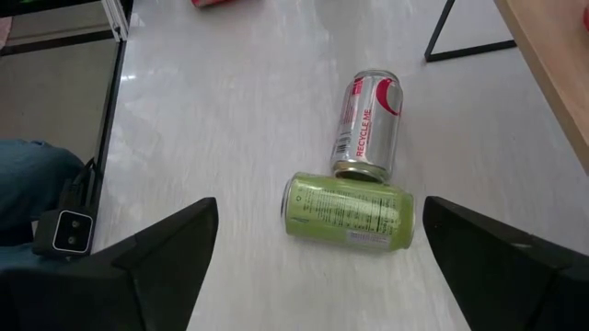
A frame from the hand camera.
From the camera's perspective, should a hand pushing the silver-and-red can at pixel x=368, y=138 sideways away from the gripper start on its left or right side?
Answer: left
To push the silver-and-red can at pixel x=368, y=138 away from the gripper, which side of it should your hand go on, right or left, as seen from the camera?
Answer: left
